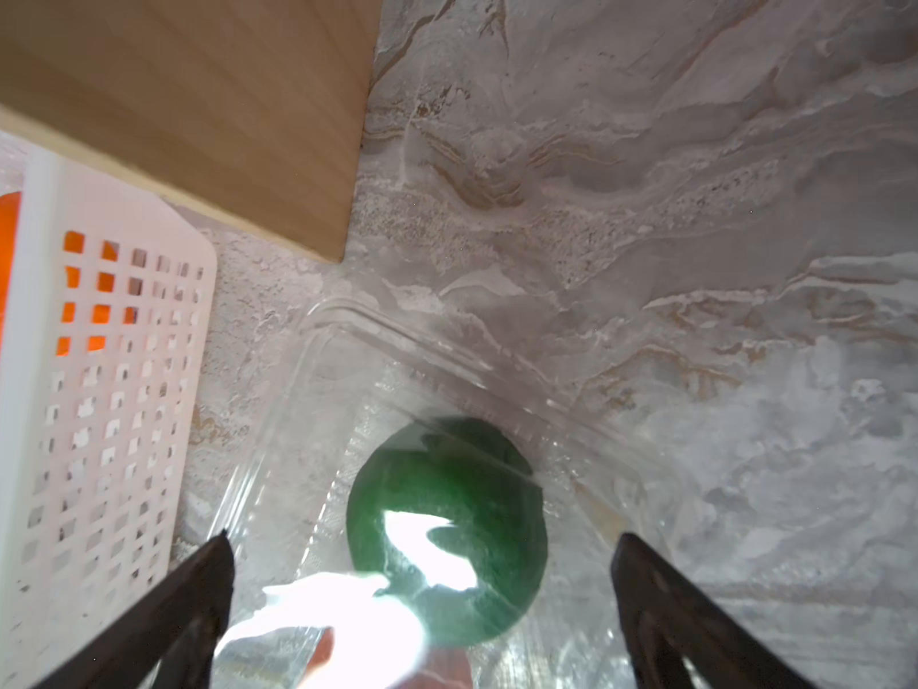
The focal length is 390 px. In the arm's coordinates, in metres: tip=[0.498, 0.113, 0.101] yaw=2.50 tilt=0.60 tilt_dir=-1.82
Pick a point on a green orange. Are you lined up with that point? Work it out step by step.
Green orange: at (493, 477)
Where the gripper would land, going straight down: (440, 521)
Error right in the picture ≈ 0.016 m
Error up in the picture ≈ 0.012 m
Picture right, in the arm's axes = (cos(yaw), sin(yaw)) = (cos(2.50), sin(2.50)) = (-0.801, 0.598)
Picture up, in the arm's axes = (-sin(yaw), cos(yaw)) = (-0.598, -0.801)
Move = error right × picture right + error up × picture up = 0.016 × (-0.801, 0.598) + 0.012 × (-0.598, -0.801) = (-0.020, 0.000) m
New position = tip + move = (0.498, 0.113) + (-0.020, 0.000) = (0.478, 0.113) m
Length of the move = √((-0.020)² + 0.000²) = 0.02000 m
Lined up (within 0.02 m)? 0.02000 ≥ 0.02, so no
